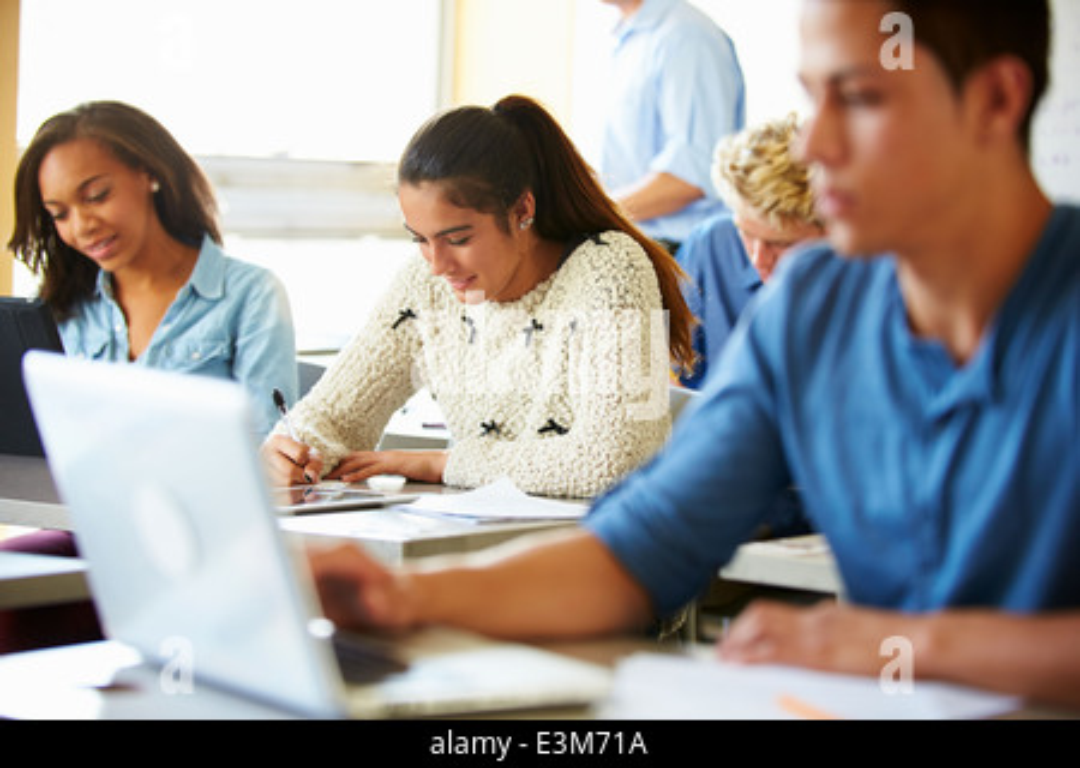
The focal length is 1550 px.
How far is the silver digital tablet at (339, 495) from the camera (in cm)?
239.8
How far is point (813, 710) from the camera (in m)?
1.073
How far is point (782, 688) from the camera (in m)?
1.097
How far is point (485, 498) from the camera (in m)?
2.265
